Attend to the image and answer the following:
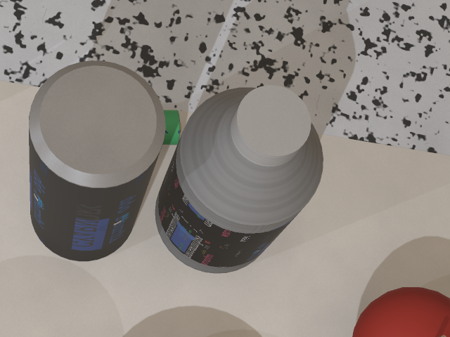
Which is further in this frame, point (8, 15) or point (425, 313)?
point (8, 15)

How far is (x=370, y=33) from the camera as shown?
573 millimetres

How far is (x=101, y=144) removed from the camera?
1.252 feet

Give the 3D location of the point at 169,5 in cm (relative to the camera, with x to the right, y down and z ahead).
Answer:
(-3.1, -9.1, 55.6)

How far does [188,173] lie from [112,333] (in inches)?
4.48

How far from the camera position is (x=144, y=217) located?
0.515 meters

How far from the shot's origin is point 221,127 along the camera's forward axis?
412 mm

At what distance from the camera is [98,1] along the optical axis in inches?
21.61

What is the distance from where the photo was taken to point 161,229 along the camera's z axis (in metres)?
0.505

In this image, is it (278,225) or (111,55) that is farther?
(111,55)

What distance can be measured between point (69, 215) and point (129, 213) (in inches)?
1.15

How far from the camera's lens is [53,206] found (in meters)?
0.422

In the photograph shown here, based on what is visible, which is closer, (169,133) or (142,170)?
(142,170)

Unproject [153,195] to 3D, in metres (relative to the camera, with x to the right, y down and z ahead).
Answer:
(-0.037, 0.014, 0.519)

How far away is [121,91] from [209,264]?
13.4cm

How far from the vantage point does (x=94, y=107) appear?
0.386 meters

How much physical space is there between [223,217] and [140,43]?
0.523 feet

